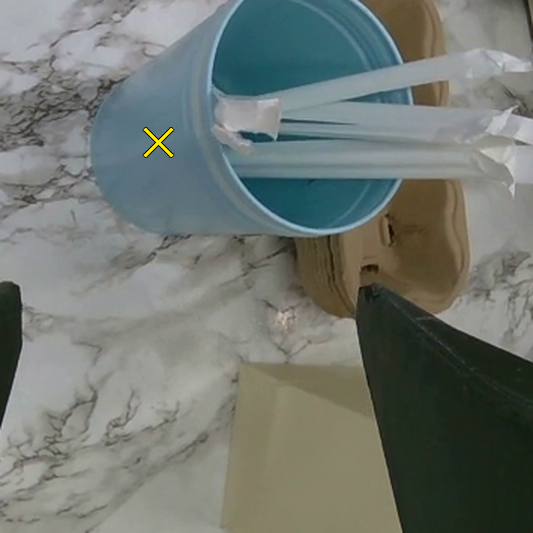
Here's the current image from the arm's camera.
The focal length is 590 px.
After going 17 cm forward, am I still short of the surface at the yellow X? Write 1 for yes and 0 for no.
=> 0
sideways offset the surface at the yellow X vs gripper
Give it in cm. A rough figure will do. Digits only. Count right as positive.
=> -2
